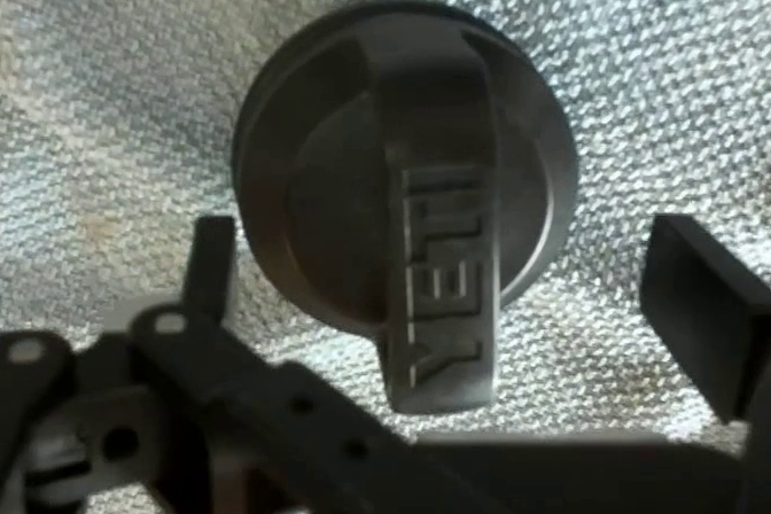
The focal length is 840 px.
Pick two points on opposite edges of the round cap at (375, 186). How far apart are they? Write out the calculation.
Actual size ≈ 7.3 cm
Endpoints: (236, 124), (547, 264)
Size in the image = √((547 − 236)² + (264 − 124)²) = 341 px
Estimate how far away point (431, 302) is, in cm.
14.8
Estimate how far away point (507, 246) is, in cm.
17.3
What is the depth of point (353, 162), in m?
0.158
